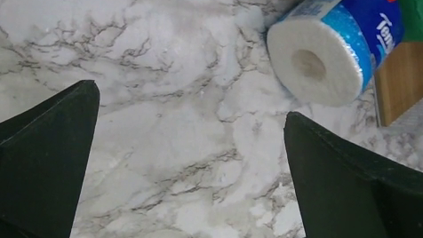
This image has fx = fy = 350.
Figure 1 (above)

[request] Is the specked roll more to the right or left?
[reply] Right.
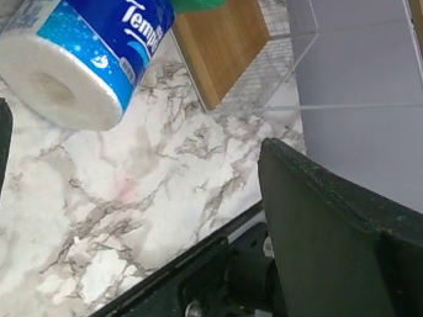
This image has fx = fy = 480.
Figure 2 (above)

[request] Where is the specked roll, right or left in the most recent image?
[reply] Left.
